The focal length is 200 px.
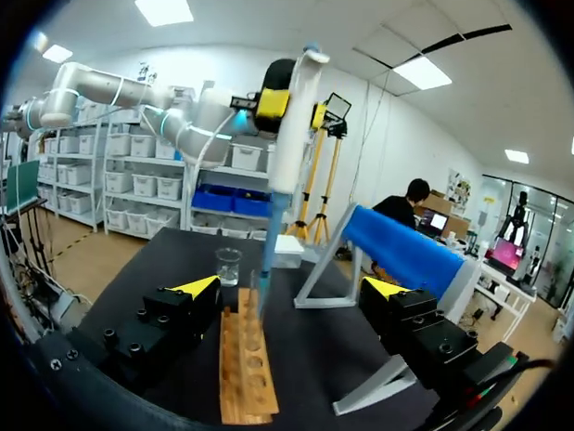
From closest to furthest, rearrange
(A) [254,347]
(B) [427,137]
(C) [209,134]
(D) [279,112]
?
(D) [279,112], (A) [254,347], (C) [209,134], (B) [427,137]

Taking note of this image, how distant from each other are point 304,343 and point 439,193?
154.24 inches

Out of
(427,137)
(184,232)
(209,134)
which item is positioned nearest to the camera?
(209,134)

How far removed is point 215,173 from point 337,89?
1.96 metres

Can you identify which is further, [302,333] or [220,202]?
[220,202]

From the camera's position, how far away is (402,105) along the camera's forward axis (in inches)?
95.59

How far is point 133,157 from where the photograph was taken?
5.030 feet

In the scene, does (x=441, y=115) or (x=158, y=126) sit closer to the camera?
(x=158, y=126)

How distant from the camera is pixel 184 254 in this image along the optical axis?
0.55m

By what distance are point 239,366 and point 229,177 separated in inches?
89.08

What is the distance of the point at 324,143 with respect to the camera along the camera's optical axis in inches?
93.32

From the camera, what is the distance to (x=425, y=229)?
5.651ft

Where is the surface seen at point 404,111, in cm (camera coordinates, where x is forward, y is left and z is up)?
(246.5, -193.0, 169.7)

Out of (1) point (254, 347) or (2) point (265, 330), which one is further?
(2) point (265, 330)

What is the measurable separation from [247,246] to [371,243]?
20.28 inches

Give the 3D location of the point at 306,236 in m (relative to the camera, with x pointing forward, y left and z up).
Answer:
(1.961, -0.195, -0.210)

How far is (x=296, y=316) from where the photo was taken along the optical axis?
1.342ft

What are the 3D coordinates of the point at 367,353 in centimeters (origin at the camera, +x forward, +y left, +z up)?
(30.5, -16.4, -28.6)

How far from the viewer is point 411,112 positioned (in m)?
2.49

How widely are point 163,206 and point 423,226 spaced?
3036 millimetres

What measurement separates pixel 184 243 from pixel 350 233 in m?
0.55

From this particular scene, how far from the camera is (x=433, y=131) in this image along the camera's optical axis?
8.717 ft

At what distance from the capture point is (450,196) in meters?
3.12
